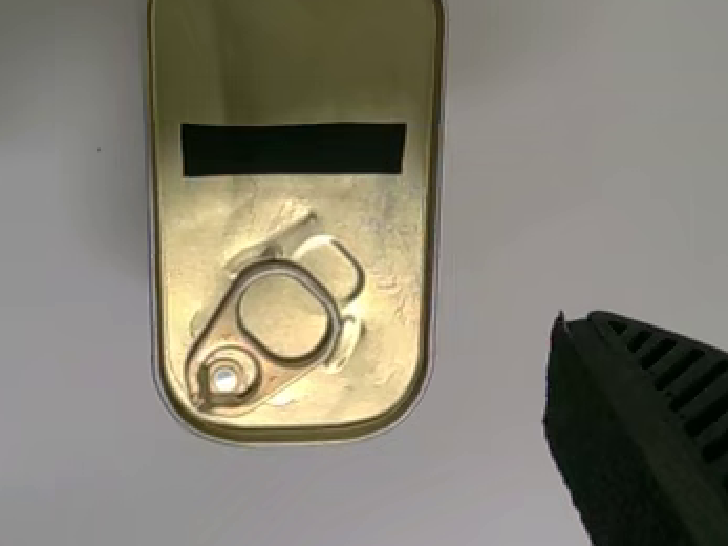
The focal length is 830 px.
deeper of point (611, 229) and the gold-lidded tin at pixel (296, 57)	point (611, 229)
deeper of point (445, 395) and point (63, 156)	point (445, 395)
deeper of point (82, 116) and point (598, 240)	point (598, 240)
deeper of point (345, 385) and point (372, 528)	point (372, 528)
